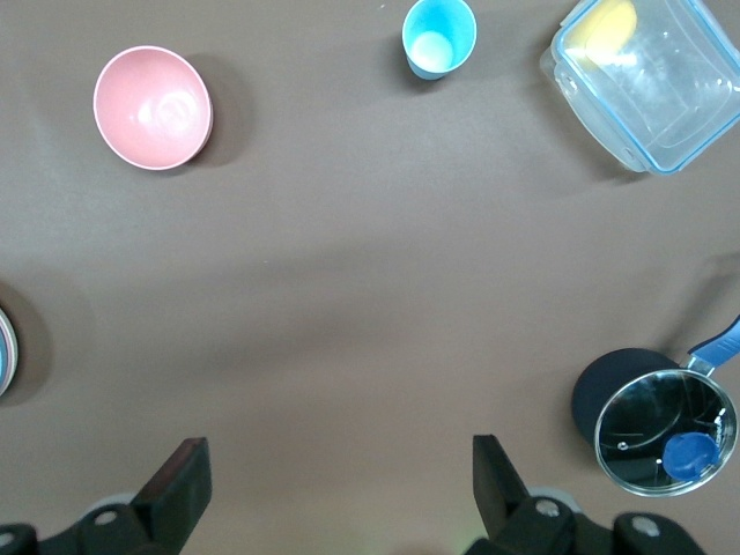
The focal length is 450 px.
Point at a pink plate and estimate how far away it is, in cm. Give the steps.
Position in the image: (153, 109)
Edge pixels: (153, 46), (153, 169)
Apparent size = 169 - 46 = 123 px
True size: about 13.8 cm
Distance from the camera = focal length * true size / apparent size = 450 * 13.8 / 123 = 50.5 cm
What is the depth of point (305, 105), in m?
0.556
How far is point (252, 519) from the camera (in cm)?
67.6
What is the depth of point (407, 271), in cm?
59.4
